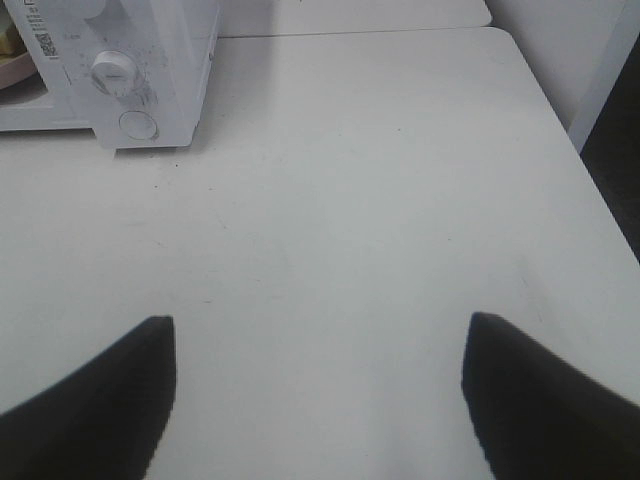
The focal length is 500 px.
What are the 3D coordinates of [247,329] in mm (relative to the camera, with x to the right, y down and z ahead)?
(-57, 86, 395)

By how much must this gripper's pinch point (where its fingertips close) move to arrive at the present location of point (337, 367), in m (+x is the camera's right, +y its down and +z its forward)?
(0.013, 0.078, 0.252)

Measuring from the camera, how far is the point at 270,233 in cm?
45.9

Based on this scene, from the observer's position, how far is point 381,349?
0.381 m

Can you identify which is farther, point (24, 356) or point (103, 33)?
point (103, 33)

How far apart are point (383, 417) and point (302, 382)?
62 mm

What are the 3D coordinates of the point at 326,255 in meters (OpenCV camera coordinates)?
(0.006, 0.031, 0.441)

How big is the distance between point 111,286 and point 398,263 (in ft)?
0.807

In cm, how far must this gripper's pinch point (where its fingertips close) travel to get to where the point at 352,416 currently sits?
25.2

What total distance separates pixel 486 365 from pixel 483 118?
1.637 feet

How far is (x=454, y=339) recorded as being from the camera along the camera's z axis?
1.263 feet

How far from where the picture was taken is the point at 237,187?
19.67 inches

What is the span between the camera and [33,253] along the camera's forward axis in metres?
0.453

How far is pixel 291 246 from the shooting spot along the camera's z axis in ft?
1.472

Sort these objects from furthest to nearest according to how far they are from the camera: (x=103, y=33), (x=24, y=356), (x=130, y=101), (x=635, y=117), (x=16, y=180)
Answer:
(x=635, y=117) > (x=16, y=180) > (x=130, y=101) > (x=103, y=33) > (x=24, y=356)

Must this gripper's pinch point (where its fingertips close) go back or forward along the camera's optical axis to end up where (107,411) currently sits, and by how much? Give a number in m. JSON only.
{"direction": "back", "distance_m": 0.037}

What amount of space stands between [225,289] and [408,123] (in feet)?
0.923

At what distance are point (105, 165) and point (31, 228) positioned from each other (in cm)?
9.7

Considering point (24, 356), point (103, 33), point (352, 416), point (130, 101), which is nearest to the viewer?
point (352, 416)

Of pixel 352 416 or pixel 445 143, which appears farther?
pixel 445 143

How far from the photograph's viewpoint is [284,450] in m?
0.336

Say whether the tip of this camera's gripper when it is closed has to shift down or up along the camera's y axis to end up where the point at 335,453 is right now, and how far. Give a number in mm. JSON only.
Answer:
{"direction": "down", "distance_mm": 123}

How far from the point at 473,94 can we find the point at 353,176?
199 mm

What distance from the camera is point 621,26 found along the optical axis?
1.596 feet

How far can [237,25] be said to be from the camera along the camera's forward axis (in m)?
0.712

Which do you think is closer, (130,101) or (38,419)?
(38,419)

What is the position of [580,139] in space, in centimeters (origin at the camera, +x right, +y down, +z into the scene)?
(30.4, -9.5, 58.7)
